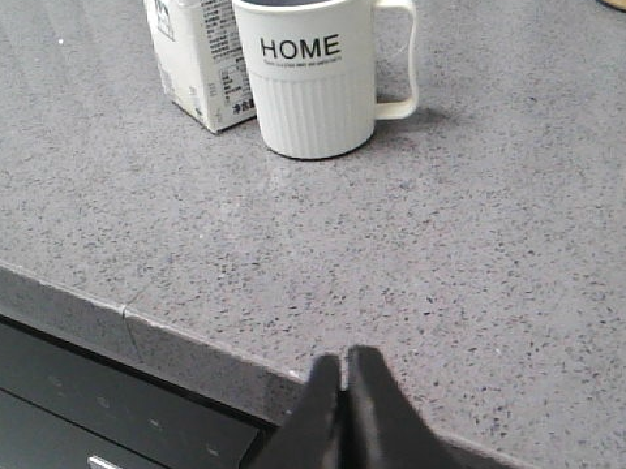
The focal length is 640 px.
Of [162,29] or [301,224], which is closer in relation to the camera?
[301,224]

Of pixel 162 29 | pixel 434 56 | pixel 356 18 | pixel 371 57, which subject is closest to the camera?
pixel 356 18

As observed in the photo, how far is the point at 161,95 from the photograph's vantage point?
1.632 feet

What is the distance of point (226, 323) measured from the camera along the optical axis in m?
0.29

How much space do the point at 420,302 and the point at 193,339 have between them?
0.329ft

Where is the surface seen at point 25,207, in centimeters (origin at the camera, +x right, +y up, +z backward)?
(-17.0, 1.6, -39.2)

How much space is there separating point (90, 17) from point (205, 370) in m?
0.51

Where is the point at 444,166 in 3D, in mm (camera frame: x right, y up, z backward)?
(76, 40, -366)

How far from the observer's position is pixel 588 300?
0.877ft

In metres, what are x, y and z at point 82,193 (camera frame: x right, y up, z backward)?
(-0.138, 0.025, -0.394)

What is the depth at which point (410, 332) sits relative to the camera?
0.27 metres

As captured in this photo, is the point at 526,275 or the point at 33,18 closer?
the point at 526,275

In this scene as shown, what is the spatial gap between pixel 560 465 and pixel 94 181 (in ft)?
1.02

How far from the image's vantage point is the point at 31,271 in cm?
33.3

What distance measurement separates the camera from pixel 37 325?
375mm

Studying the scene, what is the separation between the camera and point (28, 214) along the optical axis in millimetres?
385

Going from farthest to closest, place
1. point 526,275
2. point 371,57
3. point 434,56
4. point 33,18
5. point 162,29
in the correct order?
point 33,18 > point 434,56 > point 162,29 > point 371,57 > point 526,275

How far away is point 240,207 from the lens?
359 mm

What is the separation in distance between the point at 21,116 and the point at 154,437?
0.858 ft

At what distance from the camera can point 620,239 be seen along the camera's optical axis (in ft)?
0.97

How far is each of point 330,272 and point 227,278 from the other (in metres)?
0.05

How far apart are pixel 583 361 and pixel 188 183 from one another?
0.24 meters
